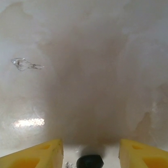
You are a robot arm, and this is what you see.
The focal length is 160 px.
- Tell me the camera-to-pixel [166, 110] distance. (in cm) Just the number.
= 8.7
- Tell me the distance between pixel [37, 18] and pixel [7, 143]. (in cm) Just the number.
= 7.9
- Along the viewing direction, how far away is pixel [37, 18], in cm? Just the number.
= 8.1
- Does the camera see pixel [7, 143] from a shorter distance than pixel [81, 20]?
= nope
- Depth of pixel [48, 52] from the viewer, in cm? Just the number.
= 8.5
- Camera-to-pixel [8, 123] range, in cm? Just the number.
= 9.9
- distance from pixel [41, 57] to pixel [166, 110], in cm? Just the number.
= 7.5
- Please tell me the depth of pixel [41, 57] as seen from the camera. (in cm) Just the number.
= 8.6
